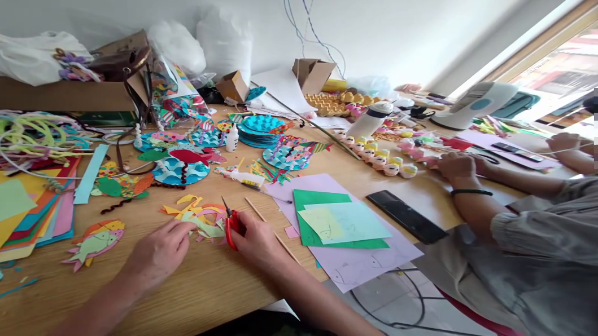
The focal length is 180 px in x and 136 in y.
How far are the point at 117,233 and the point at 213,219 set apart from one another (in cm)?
17.0

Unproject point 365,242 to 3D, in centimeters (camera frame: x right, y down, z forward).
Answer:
(12.6, 19.6, 39.5)

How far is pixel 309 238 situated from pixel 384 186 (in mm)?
333

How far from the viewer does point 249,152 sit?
536mm

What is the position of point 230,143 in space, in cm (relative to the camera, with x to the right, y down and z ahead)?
(-19.5, -9.9, 48.9)

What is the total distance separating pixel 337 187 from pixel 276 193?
17.5cm

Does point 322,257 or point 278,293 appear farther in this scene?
point 322,257

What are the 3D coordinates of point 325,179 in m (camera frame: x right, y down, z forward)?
(0.068, 0.042, 0.532)

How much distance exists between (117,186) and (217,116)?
51.6 cm

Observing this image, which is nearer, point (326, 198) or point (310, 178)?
point (326, 198)

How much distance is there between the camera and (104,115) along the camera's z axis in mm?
384

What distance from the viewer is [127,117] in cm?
42.2

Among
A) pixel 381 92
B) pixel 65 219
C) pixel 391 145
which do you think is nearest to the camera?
pixel 65 219

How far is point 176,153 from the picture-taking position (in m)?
0.31

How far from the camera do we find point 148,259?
0.532 ft

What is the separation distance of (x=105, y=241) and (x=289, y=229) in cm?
33.3

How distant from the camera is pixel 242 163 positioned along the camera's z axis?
48.6 cm

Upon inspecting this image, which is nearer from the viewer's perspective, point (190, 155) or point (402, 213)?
point (190, 155)

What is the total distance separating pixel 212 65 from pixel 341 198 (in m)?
0.93

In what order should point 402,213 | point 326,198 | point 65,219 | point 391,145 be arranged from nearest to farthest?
point 65,219
point 326,198
point 402,213
point 391,145

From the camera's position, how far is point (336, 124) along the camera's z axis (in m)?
0.90

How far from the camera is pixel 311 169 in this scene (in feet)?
1.84

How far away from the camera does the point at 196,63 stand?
679mm
